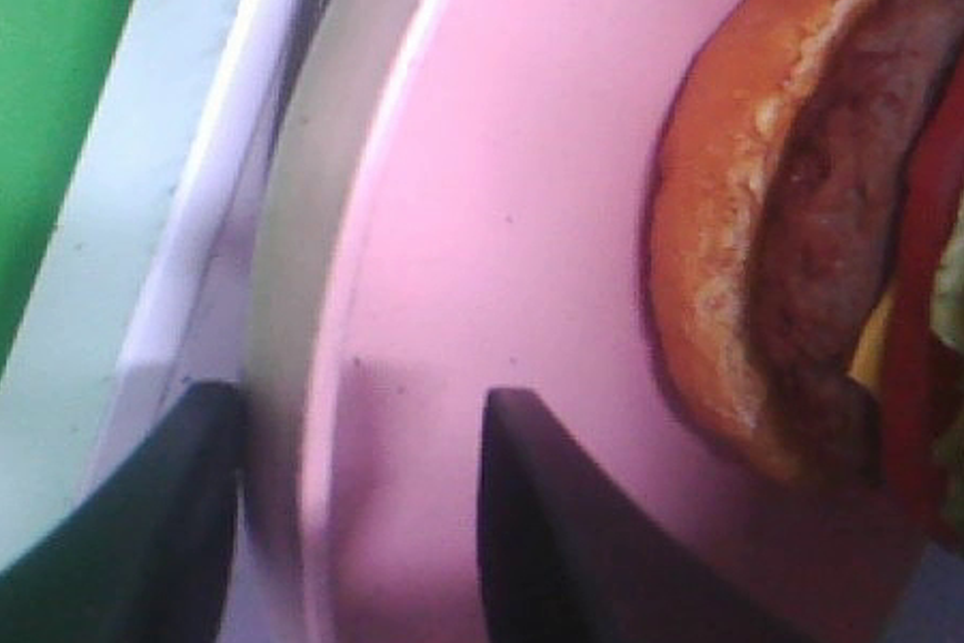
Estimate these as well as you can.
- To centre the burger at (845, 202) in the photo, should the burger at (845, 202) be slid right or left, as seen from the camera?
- Left.
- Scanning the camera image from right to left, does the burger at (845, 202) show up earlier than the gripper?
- Yes.
